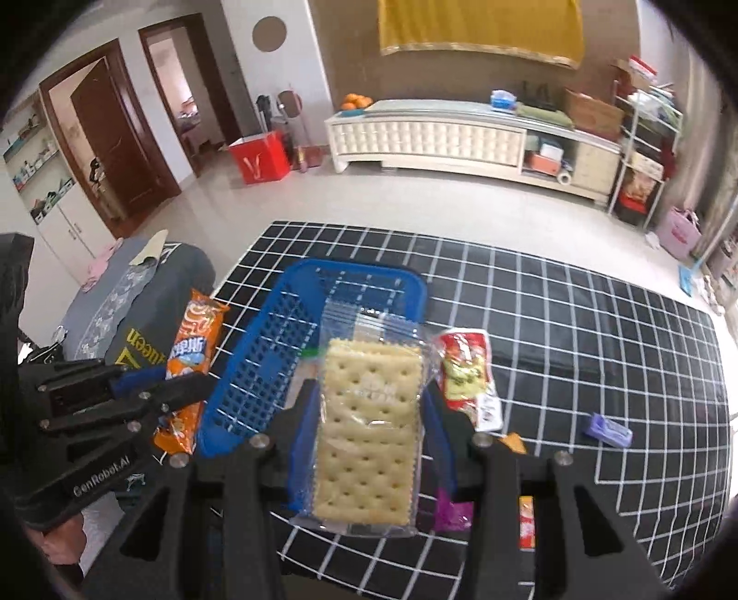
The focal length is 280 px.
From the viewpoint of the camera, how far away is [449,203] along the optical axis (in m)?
1.329

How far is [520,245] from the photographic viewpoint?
1099 mm

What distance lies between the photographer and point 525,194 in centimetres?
131.5

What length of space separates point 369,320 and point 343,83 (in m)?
2.075

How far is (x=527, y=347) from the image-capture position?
0.364 m

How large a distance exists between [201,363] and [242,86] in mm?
3584

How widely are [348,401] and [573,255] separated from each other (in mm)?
1333

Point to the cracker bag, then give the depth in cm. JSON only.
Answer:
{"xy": [369, 425], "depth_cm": 10.7}

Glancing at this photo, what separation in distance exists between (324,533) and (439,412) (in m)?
0.292

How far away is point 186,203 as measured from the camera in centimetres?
203.5

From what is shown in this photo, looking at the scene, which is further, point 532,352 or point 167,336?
point 167,336

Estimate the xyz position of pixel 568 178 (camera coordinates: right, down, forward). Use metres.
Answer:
(1.117, -0.754, 1.167)

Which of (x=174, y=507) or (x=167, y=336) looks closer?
(x=174, y=507)

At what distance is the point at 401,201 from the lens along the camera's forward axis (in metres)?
1.392

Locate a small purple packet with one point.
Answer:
(609, 429)

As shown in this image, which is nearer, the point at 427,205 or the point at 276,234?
the point at 276,234

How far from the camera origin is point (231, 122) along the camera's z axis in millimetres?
2630

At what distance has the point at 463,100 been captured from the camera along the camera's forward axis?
1325 mm

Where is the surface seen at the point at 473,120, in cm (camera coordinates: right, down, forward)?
(53.7, -100.4, 115.3)
